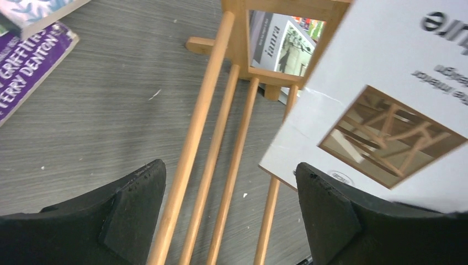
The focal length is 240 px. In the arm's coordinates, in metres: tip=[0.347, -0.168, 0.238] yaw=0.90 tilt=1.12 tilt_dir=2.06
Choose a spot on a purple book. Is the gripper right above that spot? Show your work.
Purple book: at (31, 56)
Spot straight below the gripper: (127, 159)
Offset right in the picture ≈ -0.106 m
Offset up in the picture ≈ 0.105 m
Picture right, in the arm's axes = (cos(yaw), sin(yaw)) = (cos(0.90), sin(0.90)) = (0.622, 0.783)
Picture up, in the arm's axes = (-sin(yaw), cos(yaw)) = (-0.783, 0.622)
Move = offset right × picture right + offset up × picture up = -0.106 × (0.622, 0.783) + 0.105 × (-0.783, 0.622) = (-0.148, -0.018) m
Target = tip + move = (0.347, -0.168) + (-0.148, -0.018) = (0.199, -0.186) m
Distance to move = √((-0.148)² + (-0.018)²) = 0.149 m
Lined up (within 0.02 m)? 0.149 ≥ 0.02, so no
